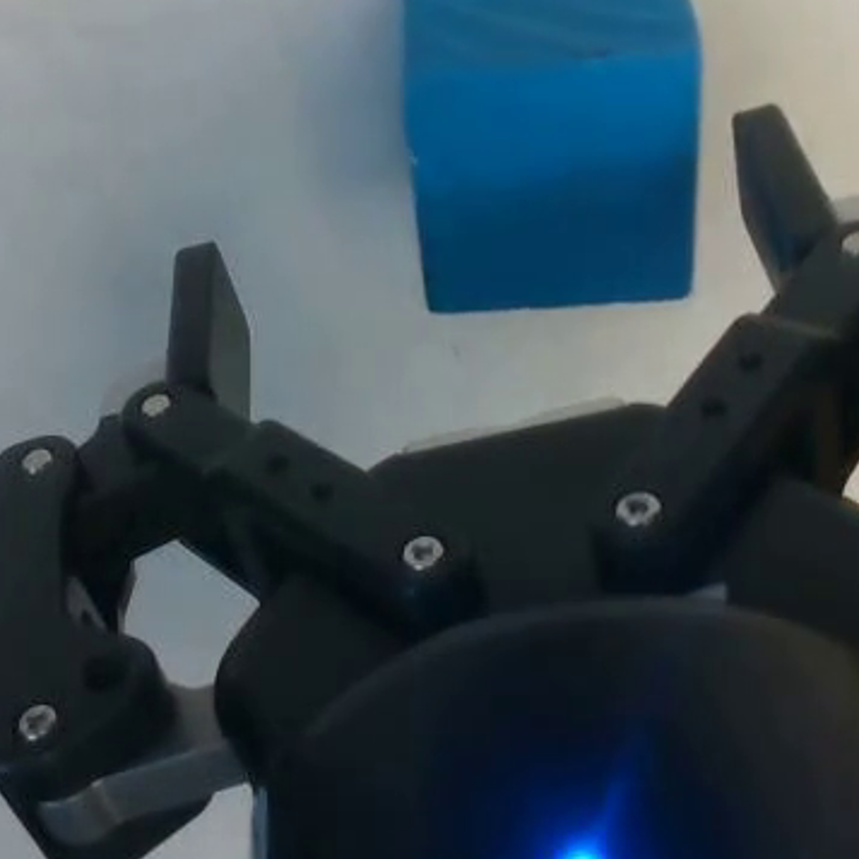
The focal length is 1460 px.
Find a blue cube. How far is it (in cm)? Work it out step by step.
Position in the image: (552, 119)
Edges: (406, 130), (699, 111)
Size in the image = √((699 - 406)² + (130 - 111)²) = 294 px
True size ≈ 4.8 cm
Depth = focal length · true size / size in the image = 1460 · 4.8 / 294 = 23.8 cm
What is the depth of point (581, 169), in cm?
24.7
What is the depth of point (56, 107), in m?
0.304
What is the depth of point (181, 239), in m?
0.324
